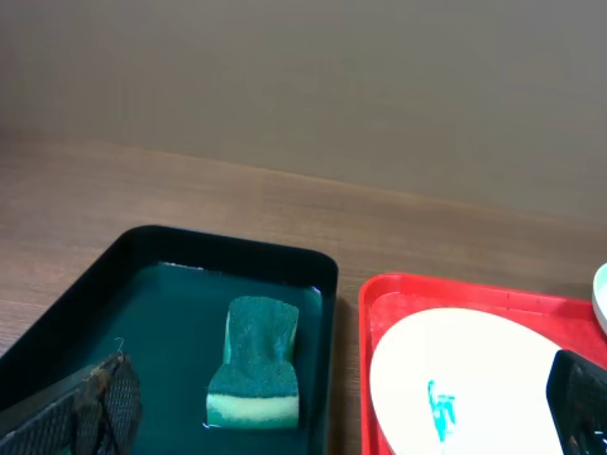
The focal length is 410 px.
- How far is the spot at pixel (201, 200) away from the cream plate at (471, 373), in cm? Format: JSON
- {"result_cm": 35.6}
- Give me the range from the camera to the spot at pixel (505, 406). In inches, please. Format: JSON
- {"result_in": 11.3}
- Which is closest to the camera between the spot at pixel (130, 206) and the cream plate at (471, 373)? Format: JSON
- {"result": "cream plate at (471, 373)"}
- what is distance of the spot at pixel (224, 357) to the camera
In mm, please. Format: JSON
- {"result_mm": 280}
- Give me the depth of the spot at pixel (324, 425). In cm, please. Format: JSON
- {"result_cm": 23.8}
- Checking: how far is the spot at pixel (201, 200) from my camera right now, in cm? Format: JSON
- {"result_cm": 51.2}
